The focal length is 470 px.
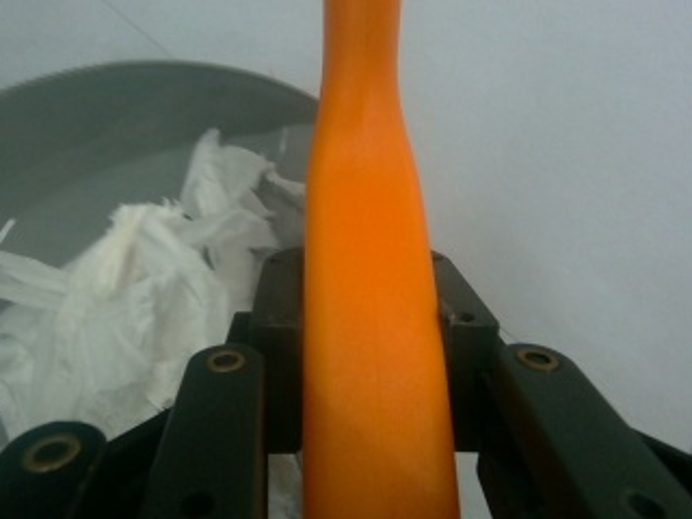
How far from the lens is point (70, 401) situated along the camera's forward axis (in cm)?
12.8

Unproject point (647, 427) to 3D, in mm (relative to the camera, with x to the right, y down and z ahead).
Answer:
(83, 47, 136)

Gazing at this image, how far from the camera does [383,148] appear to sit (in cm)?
9.7

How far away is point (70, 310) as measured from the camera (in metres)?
0.147

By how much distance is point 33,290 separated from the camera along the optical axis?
15.6 cm

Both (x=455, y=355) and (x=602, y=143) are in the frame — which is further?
(x=602, y=143)

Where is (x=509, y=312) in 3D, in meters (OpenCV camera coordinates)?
(0.051, 0.017, 0.151)

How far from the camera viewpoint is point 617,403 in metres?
0.139

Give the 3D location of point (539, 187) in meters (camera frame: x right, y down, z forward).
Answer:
(0.068, -0.026, 0.172)

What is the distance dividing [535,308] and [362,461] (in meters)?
0.101

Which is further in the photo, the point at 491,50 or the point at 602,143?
the point at 491,50

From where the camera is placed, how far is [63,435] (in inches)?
2.25

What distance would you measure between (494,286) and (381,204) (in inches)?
3.08

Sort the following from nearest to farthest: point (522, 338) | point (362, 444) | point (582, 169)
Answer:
point (362, 444)
point (522, 338)
point (582, 169)

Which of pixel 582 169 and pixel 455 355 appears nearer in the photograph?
pixel 455 355

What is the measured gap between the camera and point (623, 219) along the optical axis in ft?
0.543

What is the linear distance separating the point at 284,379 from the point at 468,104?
14.8 cm

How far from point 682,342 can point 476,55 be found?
0.428 feet

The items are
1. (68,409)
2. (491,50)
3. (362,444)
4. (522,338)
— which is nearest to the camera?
(362,444)

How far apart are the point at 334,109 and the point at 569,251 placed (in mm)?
102

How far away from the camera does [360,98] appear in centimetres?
10.0

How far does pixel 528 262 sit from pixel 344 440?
0.109 m

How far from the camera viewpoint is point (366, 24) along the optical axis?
0.322ft
